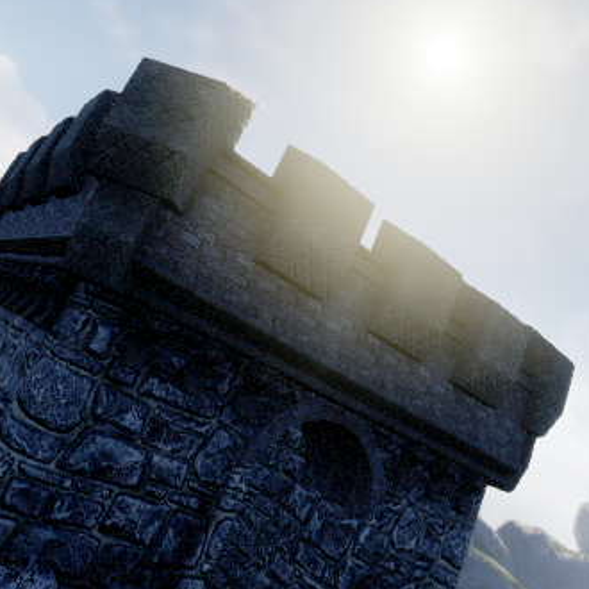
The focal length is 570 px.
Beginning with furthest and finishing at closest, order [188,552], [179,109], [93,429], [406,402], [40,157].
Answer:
[40,157] → [406,402] → [188,552] → [93,429] → [179,109]

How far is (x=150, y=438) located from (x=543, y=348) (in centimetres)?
913

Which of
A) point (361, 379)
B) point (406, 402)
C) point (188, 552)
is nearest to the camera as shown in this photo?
point (188, 552)

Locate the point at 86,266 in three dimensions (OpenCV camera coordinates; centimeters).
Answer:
(-272, -40, 761)

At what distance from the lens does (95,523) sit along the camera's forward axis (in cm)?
822

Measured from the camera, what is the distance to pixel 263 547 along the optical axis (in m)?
15.0

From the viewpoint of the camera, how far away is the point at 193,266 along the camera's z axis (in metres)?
8.18

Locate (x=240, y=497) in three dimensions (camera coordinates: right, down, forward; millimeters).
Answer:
(-821, 3068, 9246)

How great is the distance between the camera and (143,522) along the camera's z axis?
339 inches

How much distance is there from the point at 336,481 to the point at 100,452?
17.4ft

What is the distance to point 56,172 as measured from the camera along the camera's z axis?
9860 mm

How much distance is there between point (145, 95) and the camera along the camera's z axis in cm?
769

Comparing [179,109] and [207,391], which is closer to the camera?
[179,109]

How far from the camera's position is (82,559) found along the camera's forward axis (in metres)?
8.17

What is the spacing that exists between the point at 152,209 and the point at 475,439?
324 inches

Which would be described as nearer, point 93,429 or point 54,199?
point 93,429

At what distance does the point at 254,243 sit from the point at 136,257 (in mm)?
1845

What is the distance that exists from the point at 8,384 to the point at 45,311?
1.22 m

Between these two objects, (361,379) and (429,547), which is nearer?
(361,379)

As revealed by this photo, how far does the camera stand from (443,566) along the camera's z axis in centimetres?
1240

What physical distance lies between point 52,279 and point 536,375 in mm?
10343

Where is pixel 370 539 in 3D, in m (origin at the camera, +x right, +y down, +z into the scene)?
(1.40, 4.39, 10.88)

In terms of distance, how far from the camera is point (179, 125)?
24.6 ft
